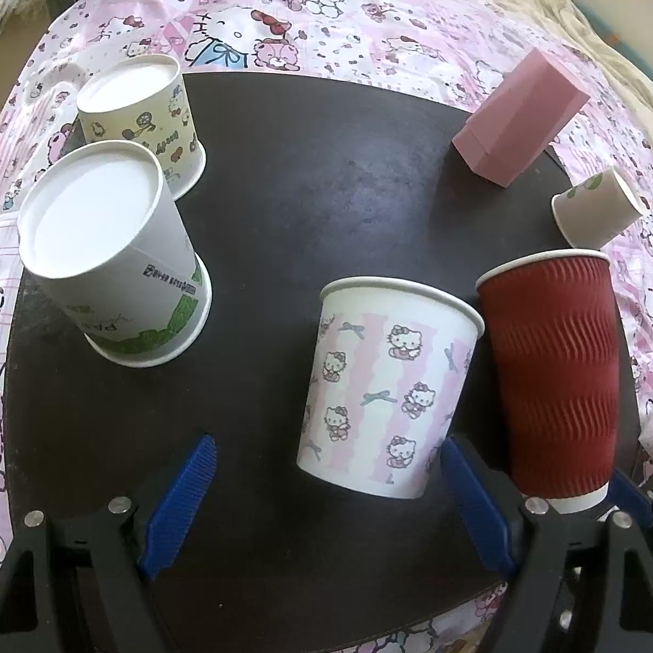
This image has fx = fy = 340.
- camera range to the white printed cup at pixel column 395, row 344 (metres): 0.105
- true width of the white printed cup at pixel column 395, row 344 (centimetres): 5.4
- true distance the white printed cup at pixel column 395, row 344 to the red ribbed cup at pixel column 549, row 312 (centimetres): 8.9
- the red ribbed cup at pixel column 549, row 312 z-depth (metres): 0.133
